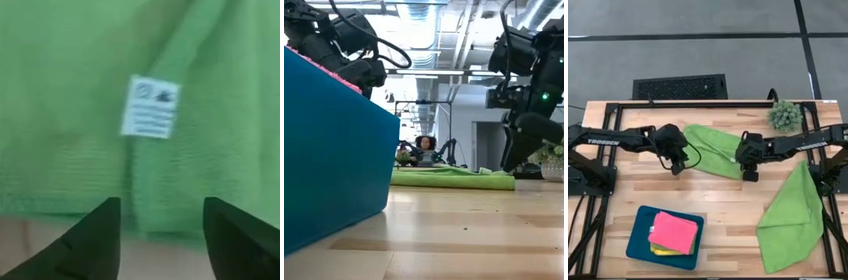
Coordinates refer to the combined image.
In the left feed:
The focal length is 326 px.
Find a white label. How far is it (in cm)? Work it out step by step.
Position in the image: (150, 107)
Edge pixels: (146, 136), (156, 78)
Span in pixels = √((156 - 146)² + (136 - 78)²) = 59 px
Physical span ≈ 2.4 cm
Distance from the camera = focal length · physical span / span in pixels = 326 · 2.4 / 59 = 13.3 cm
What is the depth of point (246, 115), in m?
0.14
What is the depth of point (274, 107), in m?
0.15
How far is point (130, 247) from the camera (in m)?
0.14
